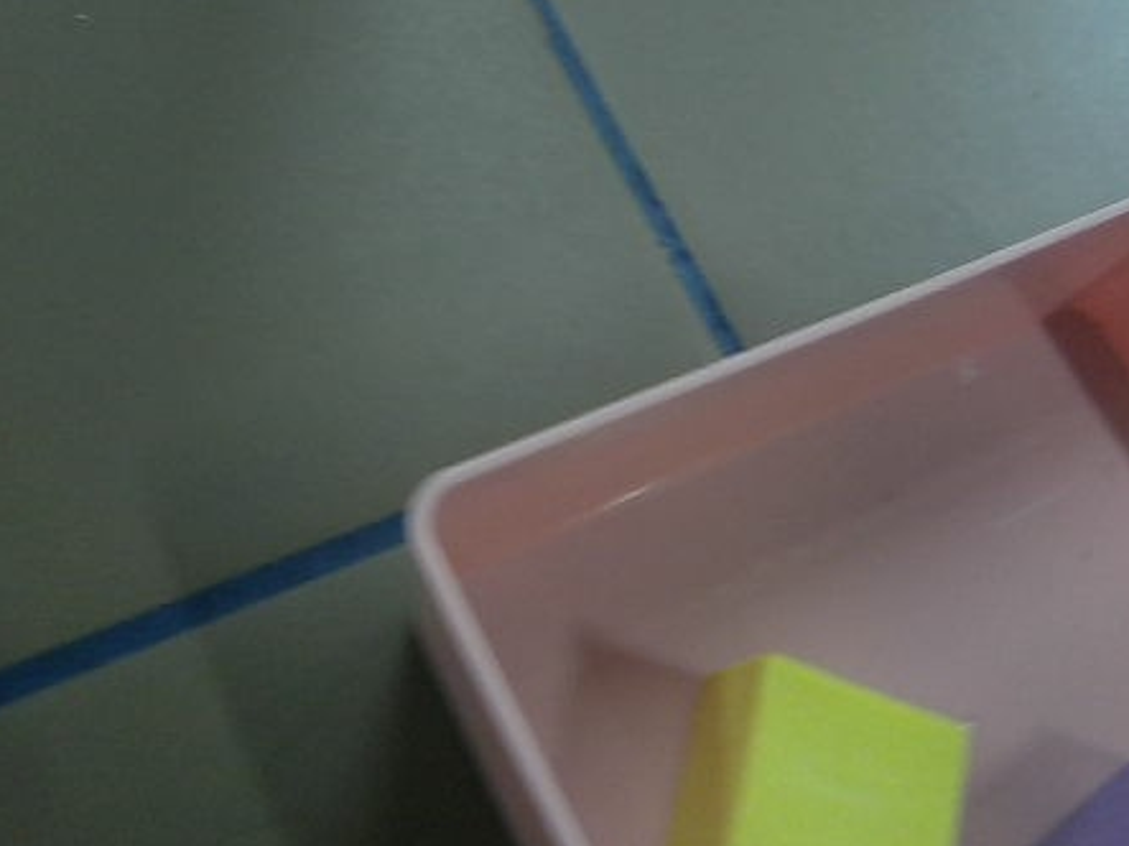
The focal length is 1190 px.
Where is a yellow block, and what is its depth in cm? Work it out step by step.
Pixel: (824, 783)
Edge pixels: (687, 766), (956, 825)
Size in the image = √((956 - 687)² + (825 - 766)²) = 275 px
Actual size ≈ 7.7 cm
Depth = focal length · actual size / size in the image = 1190 · 7.7 / 275 = 33.3 cm
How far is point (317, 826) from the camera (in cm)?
33.5
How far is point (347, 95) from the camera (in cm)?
44.3
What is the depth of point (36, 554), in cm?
35.0
